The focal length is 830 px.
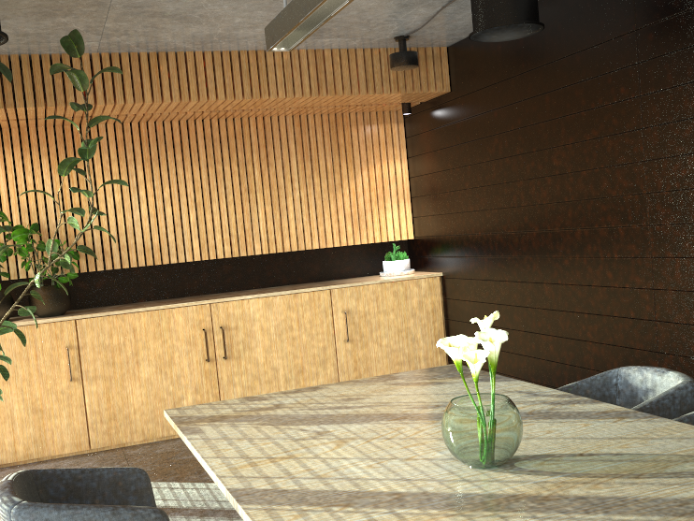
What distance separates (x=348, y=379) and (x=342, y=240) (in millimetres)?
1546

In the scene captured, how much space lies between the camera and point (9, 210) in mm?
8017

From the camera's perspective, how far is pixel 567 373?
6790mm

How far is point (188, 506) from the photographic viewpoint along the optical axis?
5744 millimetres

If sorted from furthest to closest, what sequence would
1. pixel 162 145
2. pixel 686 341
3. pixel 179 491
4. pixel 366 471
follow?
pixel 162 145
pixel 179 491
pixel 686 341
pixel 366 471

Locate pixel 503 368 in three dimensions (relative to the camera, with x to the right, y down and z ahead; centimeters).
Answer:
(146, 100, 774)

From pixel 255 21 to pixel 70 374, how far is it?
348cm

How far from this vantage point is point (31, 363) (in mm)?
7331

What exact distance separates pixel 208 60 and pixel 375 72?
1592 mm

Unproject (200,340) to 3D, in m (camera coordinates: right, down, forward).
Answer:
(-1.39, 0.76, 7.86)

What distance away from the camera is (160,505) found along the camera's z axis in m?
5.82

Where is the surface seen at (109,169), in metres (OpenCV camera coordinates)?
(-2.33, -0.89, 8.15)

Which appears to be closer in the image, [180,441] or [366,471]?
[366,471]

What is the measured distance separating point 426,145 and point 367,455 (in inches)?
233

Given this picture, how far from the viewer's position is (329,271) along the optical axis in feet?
30.0

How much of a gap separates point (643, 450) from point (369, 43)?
17.8 ft

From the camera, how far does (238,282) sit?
8.80 metres

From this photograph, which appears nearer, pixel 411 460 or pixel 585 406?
pixel 411 460

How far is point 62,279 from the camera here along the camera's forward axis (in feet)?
25.2

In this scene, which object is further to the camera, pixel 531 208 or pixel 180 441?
pixel 180 441

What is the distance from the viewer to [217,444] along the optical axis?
12.0 ft

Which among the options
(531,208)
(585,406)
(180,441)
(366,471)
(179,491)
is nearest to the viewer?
(366,471)

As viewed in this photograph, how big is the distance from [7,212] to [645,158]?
5.66 m
